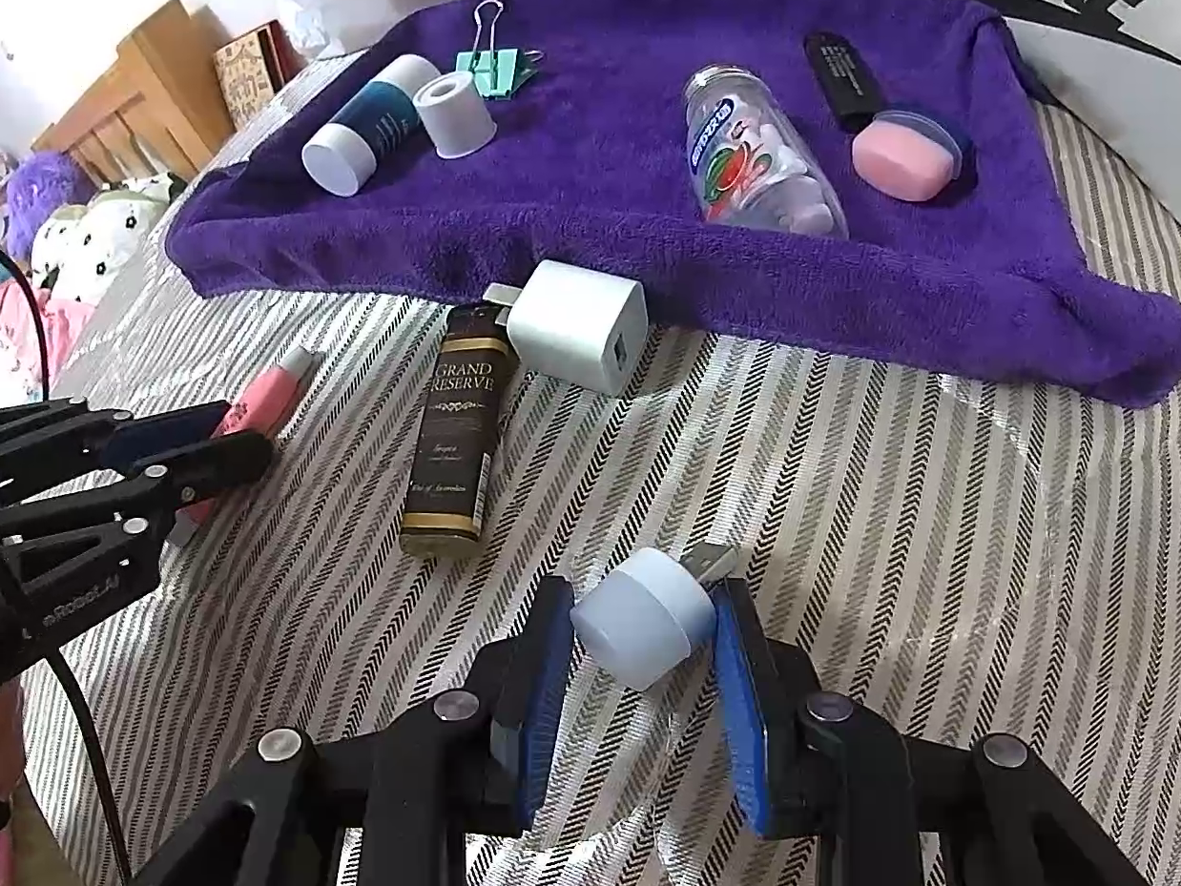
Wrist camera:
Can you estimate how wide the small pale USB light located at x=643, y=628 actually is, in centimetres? Around 2.2 cm across.
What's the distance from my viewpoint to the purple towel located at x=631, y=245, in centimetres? Maybe 13.9 cm.
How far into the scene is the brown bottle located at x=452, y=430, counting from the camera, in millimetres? It's about 154 mm away.
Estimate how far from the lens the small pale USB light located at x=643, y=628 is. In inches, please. I'd estimate 4.2 in.
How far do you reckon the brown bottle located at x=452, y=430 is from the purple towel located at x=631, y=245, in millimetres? approx 68 mm
